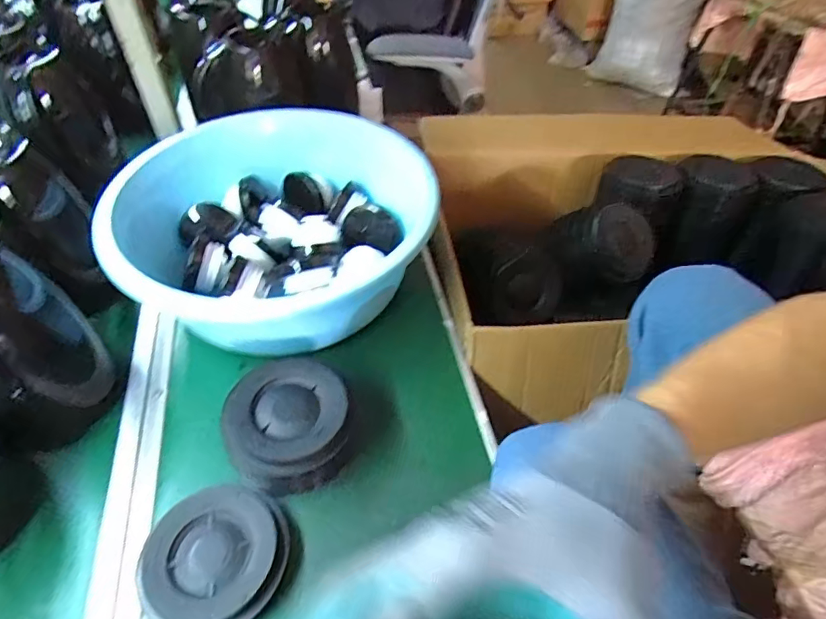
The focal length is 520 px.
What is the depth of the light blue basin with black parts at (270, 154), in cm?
67.3
